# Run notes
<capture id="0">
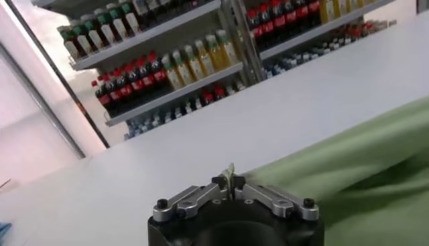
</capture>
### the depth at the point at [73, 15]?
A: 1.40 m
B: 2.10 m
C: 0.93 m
A: 1.40 m

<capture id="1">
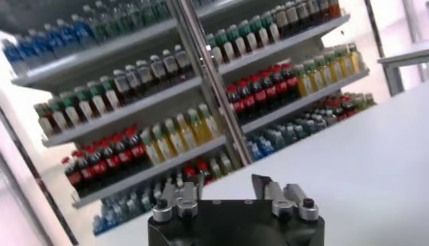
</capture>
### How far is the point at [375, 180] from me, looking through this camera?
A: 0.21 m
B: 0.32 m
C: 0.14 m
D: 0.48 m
B: 0.32 m

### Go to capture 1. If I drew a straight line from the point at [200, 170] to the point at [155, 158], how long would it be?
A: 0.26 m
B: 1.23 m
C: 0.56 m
A: 0.26 m

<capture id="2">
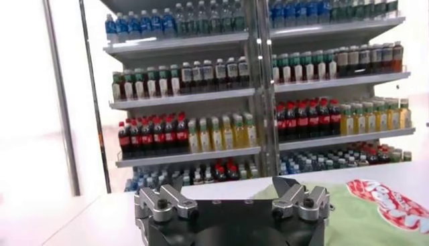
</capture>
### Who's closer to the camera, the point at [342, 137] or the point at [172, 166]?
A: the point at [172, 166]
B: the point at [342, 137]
B: the point at [342, 137]

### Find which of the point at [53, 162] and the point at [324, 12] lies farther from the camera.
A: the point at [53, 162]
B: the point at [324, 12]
A: the point at [53, 162]

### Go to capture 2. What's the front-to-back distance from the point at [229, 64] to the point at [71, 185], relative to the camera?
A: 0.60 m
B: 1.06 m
A: 0.60 m

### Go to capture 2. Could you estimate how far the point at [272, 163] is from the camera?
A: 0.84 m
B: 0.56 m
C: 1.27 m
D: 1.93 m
C: 1.27 m

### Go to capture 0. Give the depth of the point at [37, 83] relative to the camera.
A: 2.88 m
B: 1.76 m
B: 1.76 m

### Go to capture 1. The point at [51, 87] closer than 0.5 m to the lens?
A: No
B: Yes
A: No

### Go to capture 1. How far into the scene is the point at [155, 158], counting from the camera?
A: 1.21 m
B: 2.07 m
A: 1.21 m

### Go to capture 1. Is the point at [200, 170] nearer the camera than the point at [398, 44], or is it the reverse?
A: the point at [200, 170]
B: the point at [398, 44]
A: the point at [200, 170]

